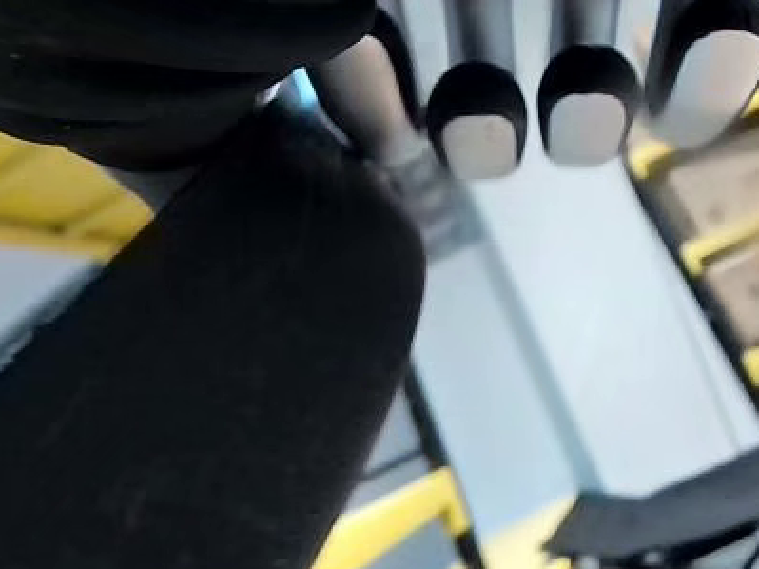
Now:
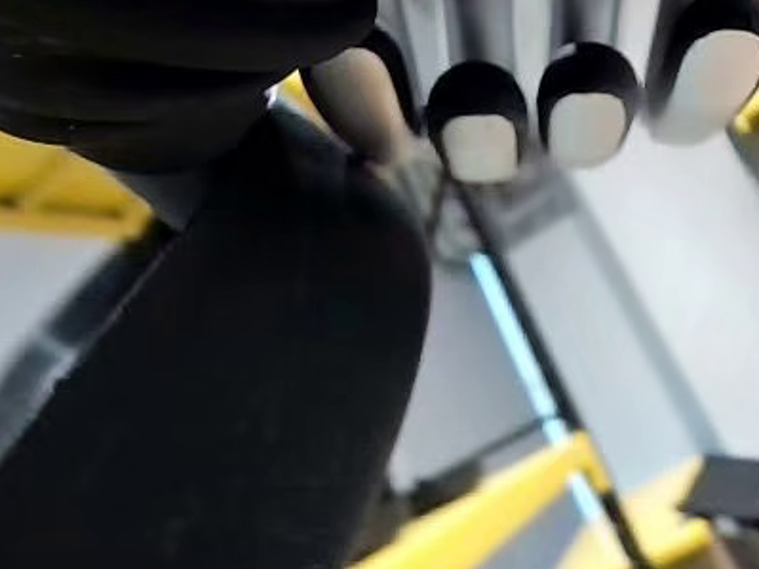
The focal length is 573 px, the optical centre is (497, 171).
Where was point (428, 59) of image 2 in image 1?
moved
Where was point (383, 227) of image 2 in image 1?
on the gripper
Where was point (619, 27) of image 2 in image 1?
moved
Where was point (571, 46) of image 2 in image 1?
on the gripper
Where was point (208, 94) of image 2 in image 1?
on the gripper
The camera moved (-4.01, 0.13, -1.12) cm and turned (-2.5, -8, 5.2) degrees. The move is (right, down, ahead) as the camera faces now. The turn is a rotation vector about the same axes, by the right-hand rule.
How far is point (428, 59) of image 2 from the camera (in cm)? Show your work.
Match in image 1: it moved, so can't triangulate
Depth ~ 11.5 cm
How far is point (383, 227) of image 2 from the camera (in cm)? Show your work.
Match in image 1: it moves with the camera, so can't triangulate
Depth ~ 10.5 cm
